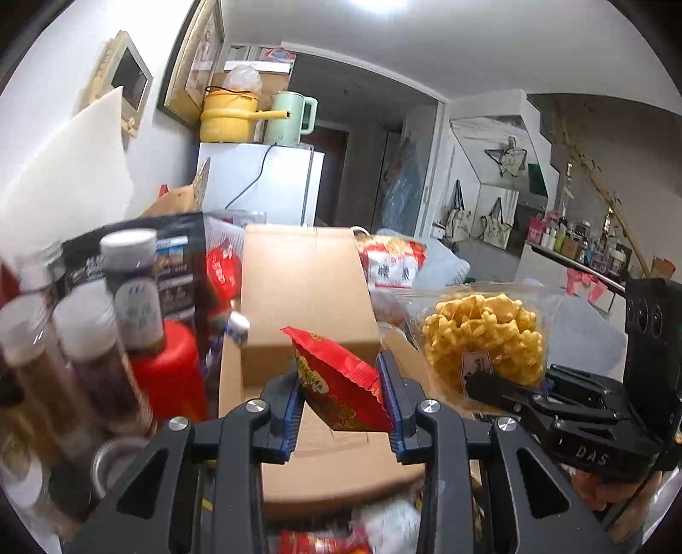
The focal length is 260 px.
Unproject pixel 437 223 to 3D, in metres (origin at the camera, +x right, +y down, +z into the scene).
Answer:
(0.818, -0.549, 2.047)

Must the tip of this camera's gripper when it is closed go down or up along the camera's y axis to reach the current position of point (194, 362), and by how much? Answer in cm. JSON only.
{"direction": "down", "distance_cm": 4.8}

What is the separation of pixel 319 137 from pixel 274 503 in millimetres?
4033

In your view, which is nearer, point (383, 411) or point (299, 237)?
point (383, 411)

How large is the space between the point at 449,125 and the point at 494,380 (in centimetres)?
226.9

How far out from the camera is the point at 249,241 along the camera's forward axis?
1.533 feet

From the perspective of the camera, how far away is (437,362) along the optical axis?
15.2 cm

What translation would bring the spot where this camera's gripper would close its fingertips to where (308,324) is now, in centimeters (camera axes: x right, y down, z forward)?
(-4.9, 2.4, 28.7)

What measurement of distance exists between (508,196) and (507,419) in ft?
9.537

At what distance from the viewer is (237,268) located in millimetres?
505

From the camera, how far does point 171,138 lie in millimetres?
643

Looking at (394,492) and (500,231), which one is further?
(500,231)

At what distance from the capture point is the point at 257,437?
6.8 centimetres

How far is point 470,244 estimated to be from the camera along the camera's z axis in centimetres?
229.1

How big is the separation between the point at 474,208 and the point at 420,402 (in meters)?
2.533

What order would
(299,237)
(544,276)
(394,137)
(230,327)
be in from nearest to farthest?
(230,327), (299,237), (544,276), (394,137)

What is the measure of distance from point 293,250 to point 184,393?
325 mm

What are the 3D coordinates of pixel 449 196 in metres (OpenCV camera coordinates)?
(0.929, -0.784, 1.992)

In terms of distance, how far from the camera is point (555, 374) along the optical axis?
0.138m

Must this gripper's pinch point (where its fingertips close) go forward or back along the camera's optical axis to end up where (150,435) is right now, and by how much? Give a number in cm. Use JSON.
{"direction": "forward", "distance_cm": 4.9}

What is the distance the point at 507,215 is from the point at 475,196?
525 mm

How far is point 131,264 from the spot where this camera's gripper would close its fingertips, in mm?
187

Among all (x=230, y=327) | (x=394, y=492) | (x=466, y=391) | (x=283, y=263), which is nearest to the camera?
(x=466, y=391)

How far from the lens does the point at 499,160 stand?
199.9cm

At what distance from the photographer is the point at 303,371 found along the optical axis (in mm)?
98

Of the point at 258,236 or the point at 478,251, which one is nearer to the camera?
the point at 258,236

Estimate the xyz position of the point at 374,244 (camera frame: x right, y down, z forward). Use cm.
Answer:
(7.8, -9.9, 57.7)
